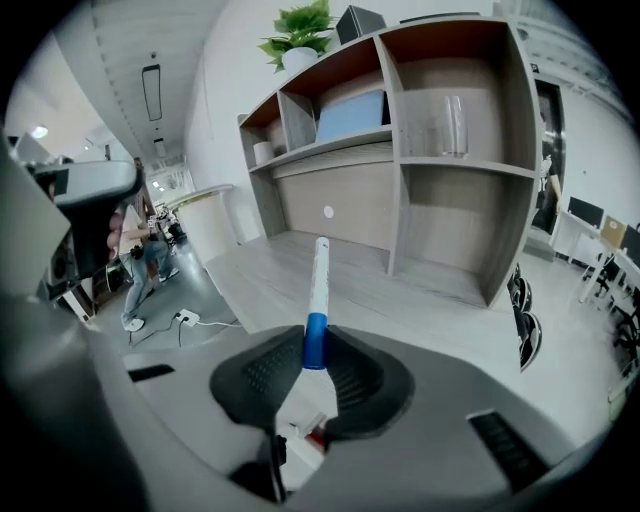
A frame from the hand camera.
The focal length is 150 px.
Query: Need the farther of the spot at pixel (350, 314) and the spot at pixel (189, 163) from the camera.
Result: the spot at pixel (189, 163)
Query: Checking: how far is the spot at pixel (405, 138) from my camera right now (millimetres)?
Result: ~246 millimetres
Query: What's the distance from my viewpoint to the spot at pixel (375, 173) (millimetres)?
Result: ~394 millimetres
